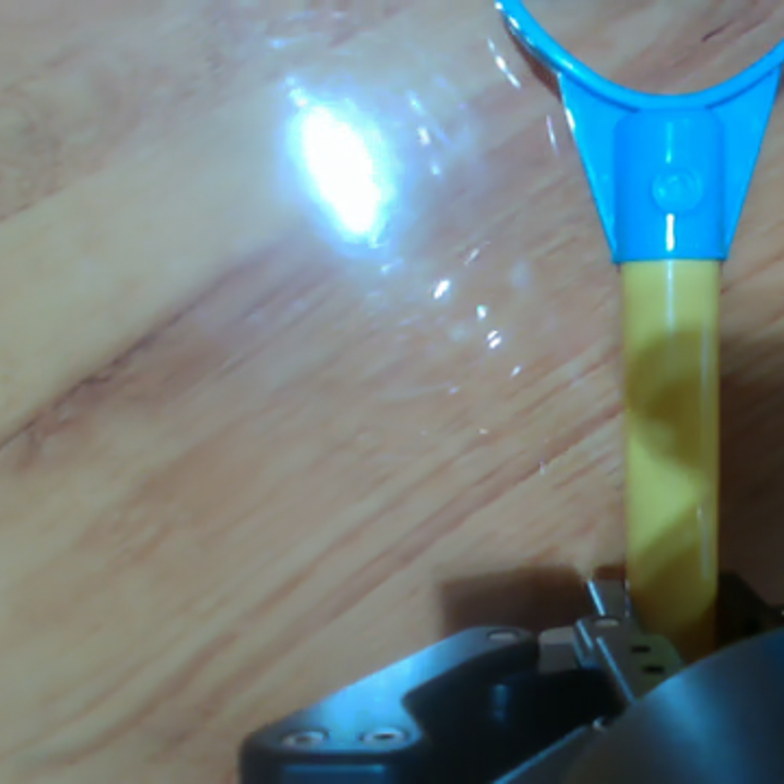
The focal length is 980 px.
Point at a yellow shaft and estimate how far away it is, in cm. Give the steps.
Position in the image: (671, 286)
Edges: (626, 461), (717, 461)
Apparent span = 717 - 626 = 91 px
Real span ≈ 1.6 cm
Depth = focal length * real span / apparent span = 980 * 1.6 / 91 = 17.2 cm
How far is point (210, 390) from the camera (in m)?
0.227
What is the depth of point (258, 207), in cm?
22.1
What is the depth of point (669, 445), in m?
0.177
